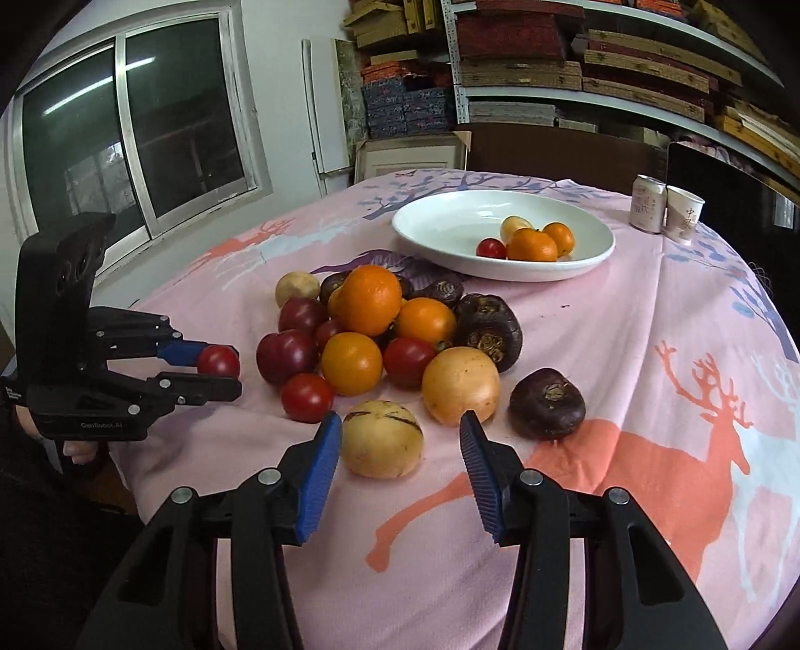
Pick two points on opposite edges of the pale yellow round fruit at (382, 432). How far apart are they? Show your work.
True size ~ 3.6 cm
Endpoints: (379, 478), (385, 400)
Size in the image = sqrt((385 - 379)**2 + (478 - 400)**2) = 78 px
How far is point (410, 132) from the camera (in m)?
1.37
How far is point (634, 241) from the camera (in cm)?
32.8
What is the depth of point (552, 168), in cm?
101.0
